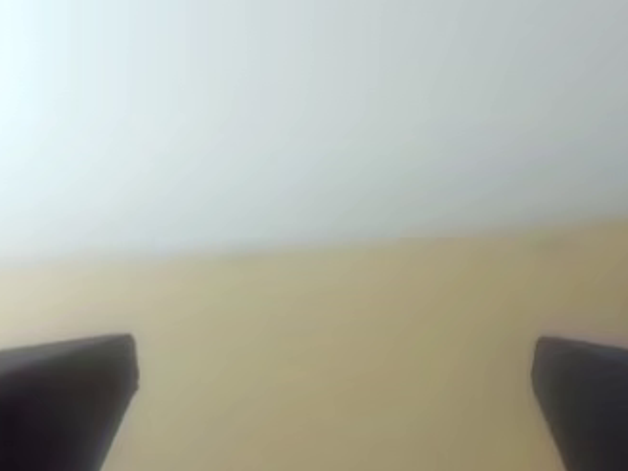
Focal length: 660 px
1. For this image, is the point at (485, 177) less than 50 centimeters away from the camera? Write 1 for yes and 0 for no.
0
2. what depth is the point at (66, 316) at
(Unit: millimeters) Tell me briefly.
Measured from the camera, the point at (66, 316) is 666 millimeters away.
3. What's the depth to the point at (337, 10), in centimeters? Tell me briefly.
The distance between the lens and the point at (337, 10) is 67.0 centimeters.
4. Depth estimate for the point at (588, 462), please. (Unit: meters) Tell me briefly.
The distance from the camera to the point at (588, 462) is 0.087 meters.
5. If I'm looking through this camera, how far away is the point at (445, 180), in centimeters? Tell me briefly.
The distance between the lens and the point at (445, 180) is 71.5 centimeters.
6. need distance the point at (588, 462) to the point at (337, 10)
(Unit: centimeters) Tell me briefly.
As the crow flies, the point at (588, 462) to the point at (337, 10) is 64.3 centimeters.
